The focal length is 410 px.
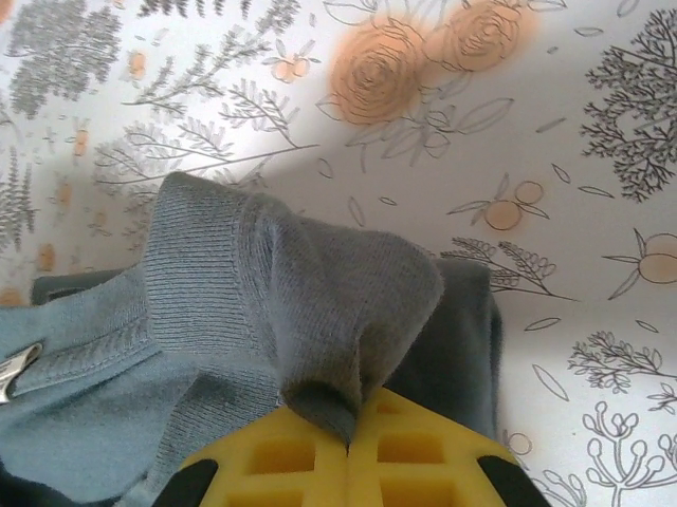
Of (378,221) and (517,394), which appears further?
(378,221)

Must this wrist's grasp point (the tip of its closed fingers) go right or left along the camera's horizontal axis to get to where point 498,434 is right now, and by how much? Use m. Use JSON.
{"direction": "right", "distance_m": 0.051}

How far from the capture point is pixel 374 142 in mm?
165

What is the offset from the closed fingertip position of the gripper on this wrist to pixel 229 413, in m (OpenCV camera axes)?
(-0.030, 0.005, 0.012)

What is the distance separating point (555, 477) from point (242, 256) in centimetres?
12.1

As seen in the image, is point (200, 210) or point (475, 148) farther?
point (475, 148)

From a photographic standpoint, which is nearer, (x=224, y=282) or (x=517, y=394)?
(x=224, y=282)

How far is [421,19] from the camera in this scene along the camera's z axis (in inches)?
6.32

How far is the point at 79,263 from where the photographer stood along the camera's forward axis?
0.247 meters

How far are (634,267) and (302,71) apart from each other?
0.491 feet

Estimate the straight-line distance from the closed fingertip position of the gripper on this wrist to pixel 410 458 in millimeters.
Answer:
24

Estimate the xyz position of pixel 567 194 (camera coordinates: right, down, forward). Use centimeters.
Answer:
(7.4, -1.9, 13.3)

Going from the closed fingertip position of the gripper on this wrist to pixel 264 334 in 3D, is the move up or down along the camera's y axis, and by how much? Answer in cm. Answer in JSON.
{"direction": "up", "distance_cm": 1.8}

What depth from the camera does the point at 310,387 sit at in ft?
0.250

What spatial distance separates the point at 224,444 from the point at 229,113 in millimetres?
171

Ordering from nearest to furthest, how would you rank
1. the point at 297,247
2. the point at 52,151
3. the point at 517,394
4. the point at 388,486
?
1. the point at 388,486
2. the point at 297,247
3. the point at 517,394
4. the point at 52,151

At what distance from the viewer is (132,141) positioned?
0.764 ft

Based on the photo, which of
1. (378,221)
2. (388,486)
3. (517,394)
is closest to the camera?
(388,486)

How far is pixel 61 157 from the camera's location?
26.4 cm

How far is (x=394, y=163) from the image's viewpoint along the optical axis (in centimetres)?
16.1

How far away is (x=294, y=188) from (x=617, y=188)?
120mm

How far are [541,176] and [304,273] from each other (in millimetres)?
98

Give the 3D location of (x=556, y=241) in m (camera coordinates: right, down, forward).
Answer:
(0.070, -0.004, 0.134)

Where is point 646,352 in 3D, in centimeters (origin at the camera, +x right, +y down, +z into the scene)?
(9.1, 2.9, 12.1)

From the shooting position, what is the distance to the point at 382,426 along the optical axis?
0.073 m

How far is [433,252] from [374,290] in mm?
75

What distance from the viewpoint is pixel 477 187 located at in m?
0.146
